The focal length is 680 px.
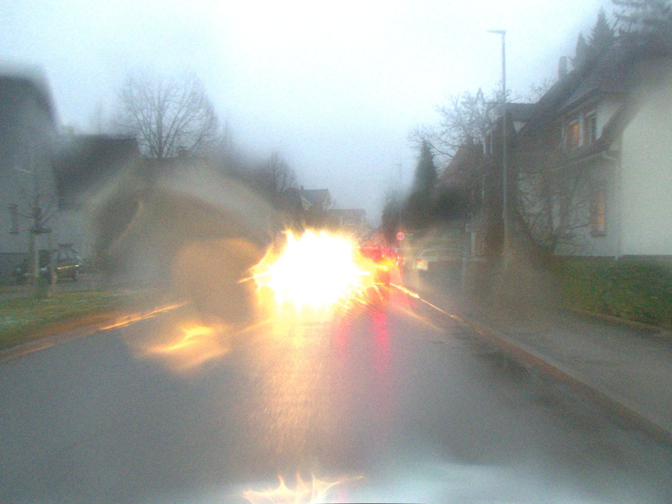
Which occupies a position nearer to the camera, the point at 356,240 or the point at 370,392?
the point at 370,392

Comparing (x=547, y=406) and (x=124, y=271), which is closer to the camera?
(x=547, y=406)

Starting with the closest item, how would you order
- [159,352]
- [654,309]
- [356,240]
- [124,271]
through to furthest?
[159,352] → [654,309] → [356,240] → [124,271]

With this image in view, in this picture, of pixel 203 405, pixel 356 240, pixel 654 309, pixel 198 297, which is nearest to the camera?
pixel 203 405

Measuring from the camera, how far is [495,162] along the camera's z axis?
23712 mm

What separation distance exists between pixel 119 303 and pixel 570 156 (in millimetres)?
14764

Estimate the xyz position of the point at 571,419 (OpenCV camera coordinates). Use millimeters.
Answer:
(2191, 1485, 6220)

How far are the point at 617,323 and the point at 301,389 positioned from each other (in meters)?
8.01

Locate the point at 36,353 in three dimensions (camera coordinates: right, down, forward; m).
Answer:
(-4.67, 1.51, 10.83)

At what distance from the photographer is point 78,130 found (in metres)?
31.0

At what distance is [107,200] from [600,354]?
40.4 m

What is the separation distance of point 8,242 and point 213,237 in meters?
36.1

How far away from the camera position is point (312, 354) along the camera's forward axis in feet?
33.6

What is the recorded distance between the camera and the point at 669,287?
10.9m

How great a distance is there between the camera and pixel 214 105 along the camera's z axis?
3205cm

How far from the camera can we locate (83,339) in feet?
41.2

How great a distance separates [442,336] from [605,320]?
12.4ft

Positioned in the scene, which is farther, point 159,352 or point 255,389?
point 159,352

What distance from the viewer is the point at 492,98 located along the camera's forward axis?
2215cm

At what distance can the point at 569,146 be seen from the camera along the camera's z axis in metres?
26.9

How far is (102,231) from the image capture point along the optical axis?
44.8m

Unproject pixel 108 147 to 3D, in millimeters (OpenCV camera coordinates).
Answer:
(-9848, -4334, 29849)

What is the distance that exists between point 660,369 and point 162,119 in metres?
27.6
